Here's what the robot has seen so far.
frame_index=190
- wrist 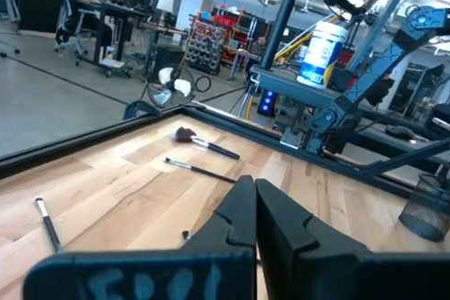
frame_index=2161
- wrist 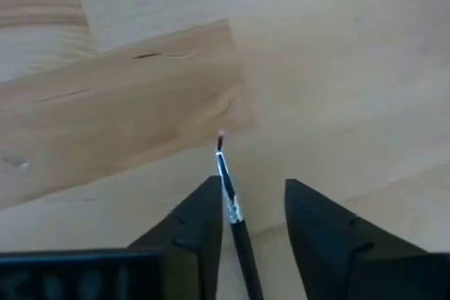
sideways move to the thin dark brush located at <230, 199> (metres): 0.010 left
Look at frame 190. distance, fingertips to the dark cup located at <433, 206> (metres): 0.447
